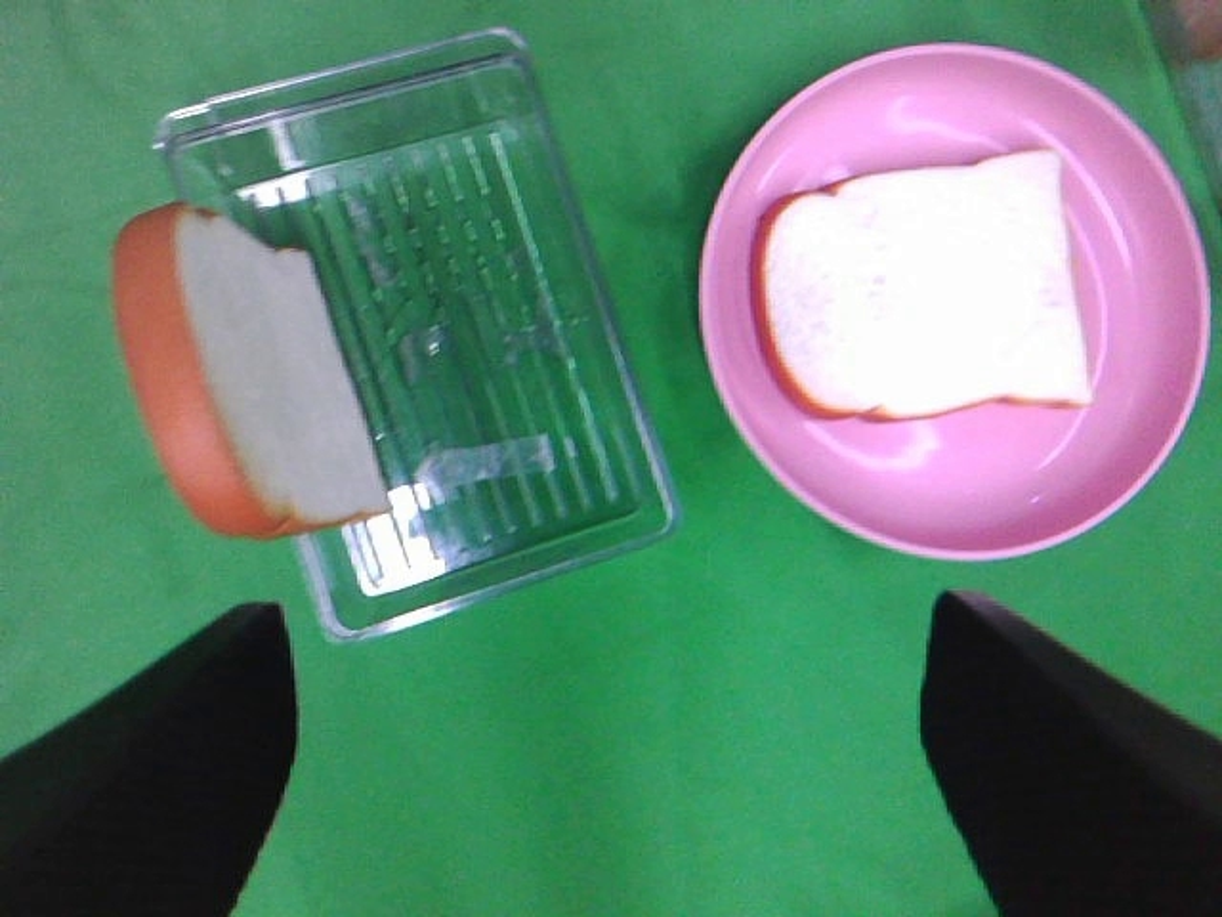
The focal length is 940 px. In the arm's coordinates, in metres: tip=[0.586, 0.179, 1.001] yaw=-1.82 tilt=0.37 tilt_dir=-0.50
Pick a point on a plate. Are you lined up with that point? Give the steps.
Plate: pixel (986, 482)
Where the gripper would land: (530, 492)
Error right in the image ≈ 0.193 m
Error up in the image ≈ 0.007 m
Image right, in the arm's axes = (cos(yaw), sin(yaw)) = (cos(-1.82), sin(-1.82)) = (-0.247, -0.969)
Image up, in the arm's axes = (-sin(yaw), cos(yaw)) = (0.969, -0.247)
Move = error right × image right + error up × image up = 0.193 × (-0.247, -0.969) + 0.007 × (0.969, -0.247) = (-0.041, -0.189) m
New position = tip + move = (0.586, 0.179) + (-0.041, -0.189) = (0.545, -0.010) m
Distance to move = √((-0.041)² + (-0.189)²) = 0.193 m
Lined up (within 0.02 m)? 0.193 ≥ 0.02, so no
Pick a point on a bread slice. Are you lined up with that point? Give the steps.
Bread slice: pixel (913, 297)
Where the gripper would land: (530, 492)
Error right in the image ≈ 0.152 m
Error up in the image ≈ 0.082 m
Image right, in the arm's axes = (cos(yaw), sin(yaw)) = (cos(-1.82), sin(-1.82)) = (-0.247, -0.969)
Image up, in the arm's axes = (-sin(yaw), cos(yaw)) = (0.969, -0.247)
Move = error right × image right + error up × image up = 0.152 × (-0.247, -0.969) + 0.082 × (0.969, -0.247) = (0.042, -0.168) m
New position = tip + move = (0.586, 0.179) + (0.042, -0.168) = (0.628, 0.011) m
Distance to move = √(0.042² + (-0.168)²) = 0.173 m
Lined up (within 0.02 m)? 0.173 ≥ 0.02, so no
